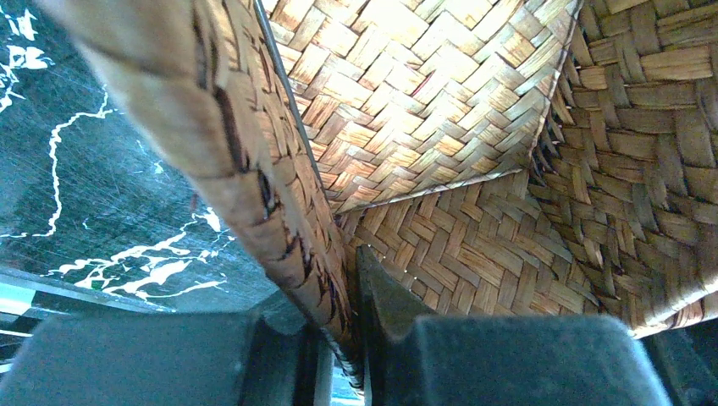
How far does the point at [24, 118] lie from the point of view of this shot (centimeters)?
11.0 centimeters
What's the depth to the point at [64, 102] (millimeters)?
109 millimeters
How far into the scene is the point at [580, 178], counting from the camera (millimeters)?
137 millimeters
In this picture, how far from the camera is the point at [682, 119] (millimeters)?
101 millimeters
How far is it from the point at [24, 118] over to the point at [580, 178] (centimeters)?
18.9 centimeters
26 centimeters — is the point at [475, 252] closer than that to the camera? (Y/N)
Y
